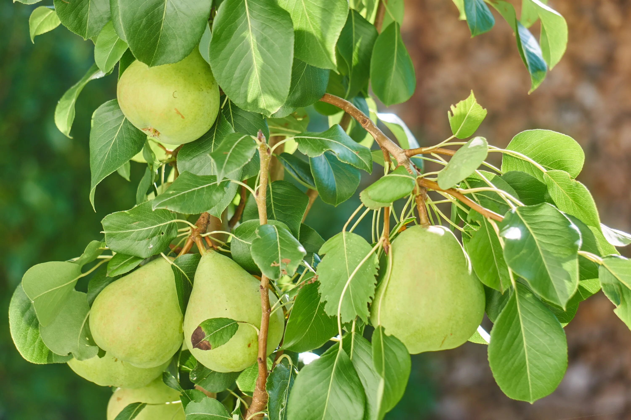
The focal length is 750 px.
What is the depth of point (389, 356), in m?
0.459
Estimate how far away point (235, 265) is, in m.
0.580
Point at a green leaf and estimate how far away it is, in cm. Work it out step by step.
Pixel: (527, 348)
Edges: (521, 284), (531, 402)
Span in pixels = √((531 - 521)² + (402 - 284)²) = 118 px
Physical span ≈ 7.4 cm
Depth = focal length × physical span / span in pixels = 750 × 7.4 / 118 = 47.0 cm
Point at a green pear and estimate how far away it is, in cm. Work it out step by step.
Pixel: (428, 292)
Edges: (427, 226), (431, 350)
Span in pixels = √((431 - 427)² + (350 - 226)²) = 124 px
Physical span ≈ 8.1 cm
Depth = focal length × physical span / span in pixels = 750 × 8.1 / 124 = 49.0 cm
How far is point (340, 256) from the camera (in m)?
0.504
